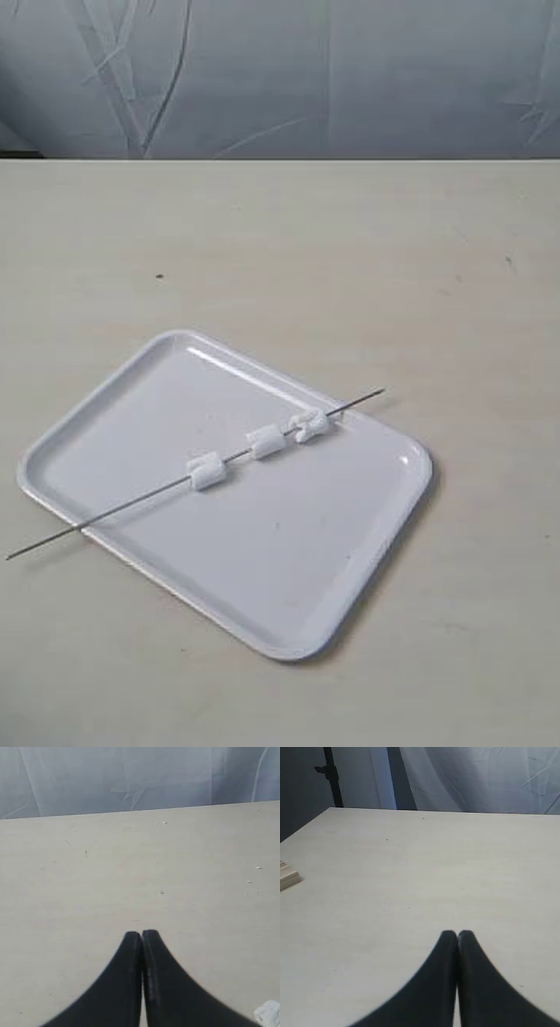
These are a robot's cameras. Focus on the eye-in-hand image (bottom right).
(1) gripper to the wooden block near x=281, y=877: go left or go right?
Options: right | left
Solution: left
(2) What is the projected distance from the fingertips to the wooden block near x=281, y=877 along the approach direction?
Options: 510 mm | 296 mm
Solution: 296 mm
